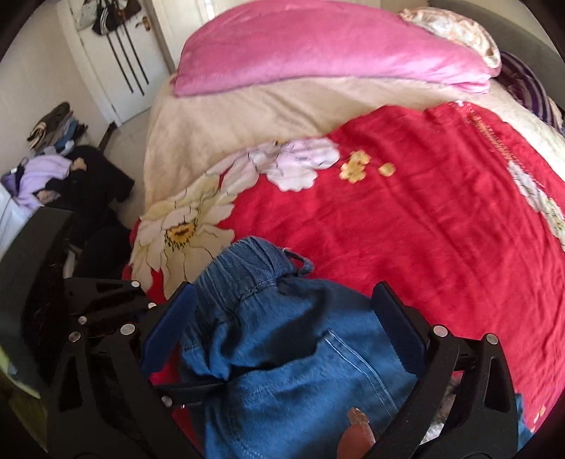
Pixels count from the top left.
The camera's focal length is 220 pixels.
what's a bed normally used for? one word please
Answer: sleeping
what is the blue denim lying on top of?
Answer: the denim is lying on the red floral blanket on the bed.
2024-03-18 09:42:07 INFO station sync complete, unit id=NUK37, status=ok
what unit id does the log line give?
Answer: the unit id is NUK37.
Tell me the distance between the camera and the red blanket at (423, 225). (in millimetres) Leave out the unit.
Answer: 168
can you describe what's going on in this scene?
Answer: a black gripper is reaching over a bed, with some bunched-up denim between its jaws. the bed has bright bedding with big flowers on it, and there's a pile of dark clothes off to the left. a white door is in the background with things hanging on it.
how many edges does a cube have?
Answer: twelve edges
